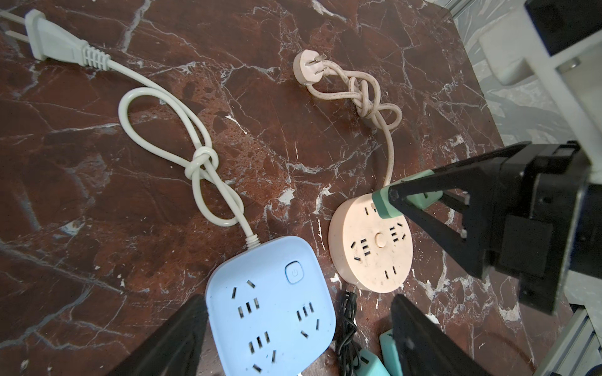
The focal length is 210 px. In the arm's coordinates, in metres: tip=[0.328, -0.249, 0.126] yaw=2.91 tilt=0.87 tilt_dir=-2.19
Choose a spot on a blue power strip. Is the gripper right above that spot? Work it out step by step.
Blue power strip: pixel (260, 325)
Going straight down, the gripper lands at: (253, 288)
Gap right in the image ≈ 0.008 m
Gap up in the image ≈ -0.025 m
Image right, in the arm's axes = (cos(yaw), sin(yaw)) = (cos(2.91), sin(2.91)) = (-0.973, 0.230)
Image up, in the arm's axes = (-sin(yaw), cos(yaw)) = (-0.230, -0.973)
Move = gap right × image right + gap up × image up = 0.008 × (-0.973, 0.230) + (-0.025) × (-0.230, -0.973) = (-0.002, 0.026) m
New position = tip + move = (0.328, -0.249) + (-0.002, 0.026) = (0.326, -0.223) m
Length of the move = √((-0.002)² + 0.026²) = 0.026 m
Lined up (within 0.02 m)? 0.026 ≥ 0.02, so no
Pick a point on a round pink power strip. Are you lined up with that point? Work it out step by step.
Round pink power strip: pixel (371, 248)
Going straight down, the gripper lands at: (253, 288)
Gap right in the image ≈ 0.126 m
Gap up in the image ≈ 0.033 m
Image right, in the arm's axes = (cos(yaw), sin(yaw)) = (cos(2.91), sin(2.91)) = (-0.973, 0.230)
Image up, in the arm's axes = (-sin(yaw), cos(yaw)) = (-0.230, -0.973)
Move = gap right × image right + gap up × image up = 0.126 × (-0.973, 0.230) + 0.033 × (-0.230, -0.973) = (-0.130, -0.003) m
New position = tip + move = (0.328, -0.249) + (-0.130, -0.003) = (0.198, -0.252) m
Length of the move = √((-0.130)² + (-0.003)²) = 0.130 m
Lined up (within 0.02 m)? 0.130 ≥ 0.02, so no
